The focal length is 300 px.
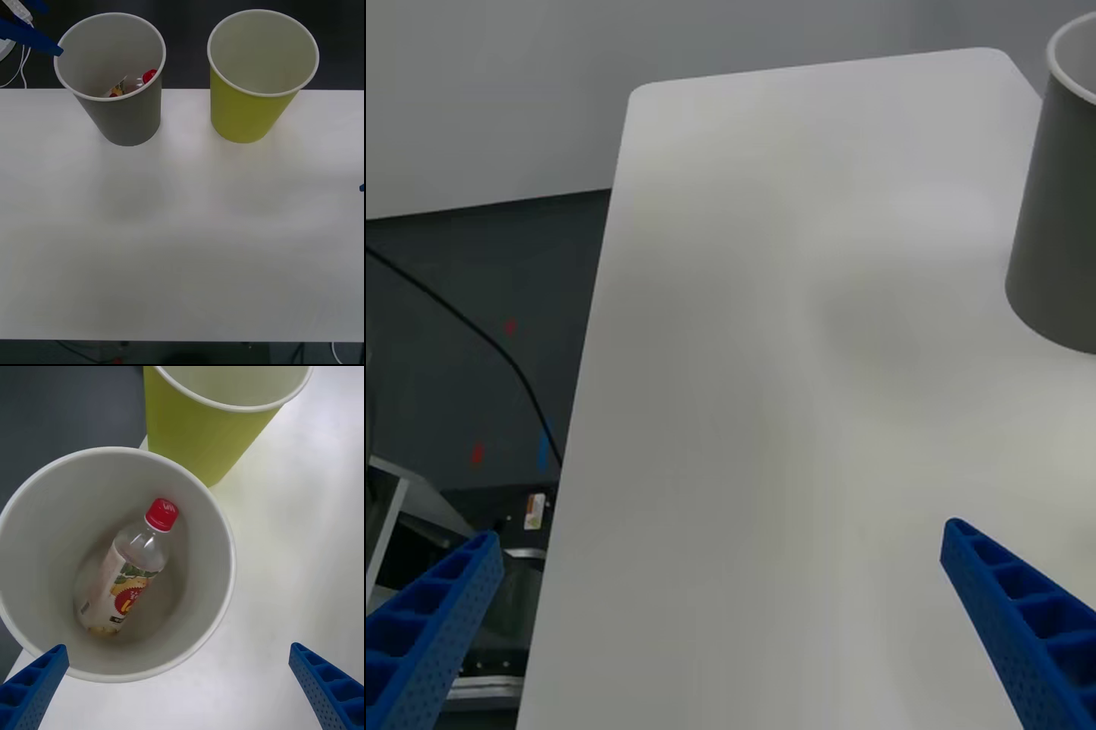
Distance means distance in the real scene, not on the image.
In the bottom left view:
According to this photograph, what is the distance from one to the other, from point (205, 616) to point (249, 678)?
0.246 metres

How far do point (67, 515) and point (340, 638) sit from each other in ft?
1.598

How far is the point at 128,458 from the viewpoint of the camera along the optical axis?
29.0 cm

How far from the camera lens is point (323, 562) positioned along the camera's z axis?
552 mm

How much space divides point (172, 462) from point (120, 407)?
1276mm

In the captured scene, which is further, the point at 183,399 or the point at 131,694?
the point at 131,694

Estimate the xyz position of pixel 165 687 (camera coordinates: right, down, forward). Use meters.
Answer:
(-0.025, 0.214, 0.440)

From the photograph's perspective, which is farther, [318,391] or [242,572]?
[318,391]

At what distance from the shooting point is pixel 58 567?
37.3 cm

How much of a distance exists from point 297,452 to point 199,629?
48.7 cm

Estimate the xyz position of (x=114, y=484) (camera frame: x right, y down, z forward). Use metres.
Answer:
(-0.073, -0.068, 0.327)

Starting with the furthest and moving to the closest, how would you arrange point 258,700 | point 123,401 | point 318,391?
point 123,401 → point 318,391 → point 258,700

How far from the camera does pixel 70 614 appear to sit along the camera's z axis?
1.292 ft

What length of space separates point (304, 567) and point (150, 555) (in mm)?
324

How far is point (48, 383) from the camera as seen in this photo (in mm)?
1405

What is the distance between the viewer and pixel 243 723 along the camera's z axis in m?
0.444

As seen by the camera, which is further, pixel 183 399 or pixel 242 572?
pixel 242 572

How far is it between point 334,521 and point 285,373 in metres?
0.304

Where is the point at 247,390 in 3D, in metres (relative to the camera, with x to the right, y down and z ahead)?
(0.098, -0.234, 0.457)

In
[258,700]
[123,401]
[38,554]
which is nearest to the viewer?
[38,554]

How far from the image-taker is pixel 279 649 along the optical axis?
1.606 ft

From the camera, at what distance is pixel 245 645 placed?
0.481 m

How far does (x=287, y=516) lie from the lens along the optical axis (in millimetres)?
567
